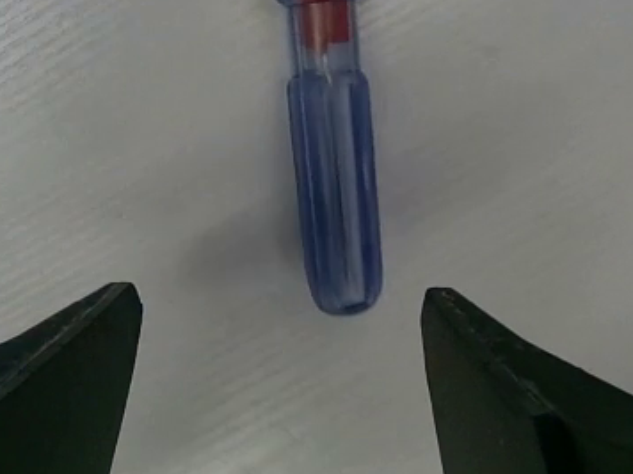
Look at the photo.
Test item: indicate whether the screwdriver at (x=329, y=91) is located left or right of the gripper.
right
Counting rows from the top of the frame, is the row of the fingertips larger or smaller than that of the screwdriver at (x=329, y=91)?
larger
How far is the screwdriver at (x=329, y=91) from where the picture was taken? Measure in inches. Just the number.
5.9
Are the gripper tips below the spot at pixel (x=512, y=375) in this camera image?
no
